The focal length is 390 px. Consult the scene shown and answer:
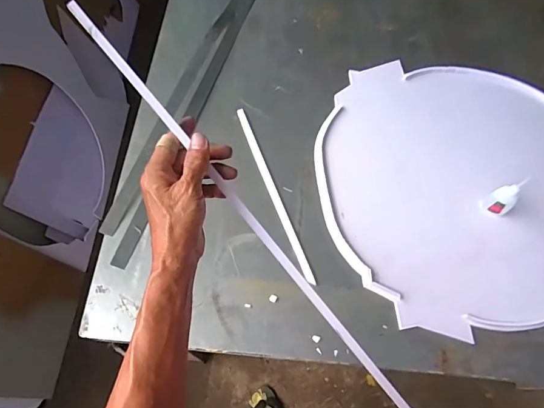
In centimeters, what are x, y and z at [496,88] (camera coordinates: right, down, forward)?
(45.3, -22.8, 81.1)

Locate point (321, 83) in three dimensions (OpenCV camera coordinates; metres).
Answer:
(0.106, -0.252, 0.856)

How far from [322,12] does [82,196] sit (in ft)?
3.533

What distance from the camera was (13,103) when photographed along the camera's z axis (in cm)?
128.0

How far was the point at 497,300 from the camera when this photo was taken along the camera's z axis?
62.5 centimetres

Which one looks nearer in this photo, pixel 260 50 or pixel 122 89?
pixel 260 50

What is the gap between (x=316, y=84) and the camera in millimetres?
856

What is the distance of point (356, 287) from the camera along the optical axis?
64.2 centimetres

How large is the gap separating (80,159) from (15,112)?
0.880 feet

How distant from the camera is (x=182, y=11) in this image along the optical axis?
923mm

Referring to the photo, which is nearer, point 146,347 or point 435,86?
point 146,347

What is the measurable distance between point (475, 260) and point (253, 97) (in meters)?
0.534

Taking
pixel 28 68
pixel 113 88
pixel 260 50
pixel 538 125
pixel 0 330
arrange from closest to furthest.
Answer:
pixel 538 125 → pixel 260 50 → pixel 0 330 → pixel 28 68 → pixel 113 88

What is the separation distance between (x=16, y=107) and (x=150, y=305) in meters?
1.251

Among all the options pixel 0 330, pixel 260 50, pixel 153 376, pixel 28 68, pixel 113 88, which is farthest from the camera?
pixel 113 88

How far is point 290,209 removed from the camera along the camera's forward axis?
0.709m

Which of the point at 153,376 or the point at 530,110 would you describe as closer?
the point at 153,376

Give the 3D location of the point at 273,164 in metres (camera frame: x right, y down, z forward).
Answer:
(0.002, -0.072, 0.751)

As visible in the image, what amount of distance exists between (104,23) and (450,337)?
73.97 inches

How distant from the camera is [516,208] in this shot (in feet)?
2.286

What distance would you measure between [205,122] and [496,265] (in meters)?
0.603

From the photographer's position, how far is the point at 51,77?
141.9 cm

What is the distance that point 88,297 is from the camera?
2.048 feet
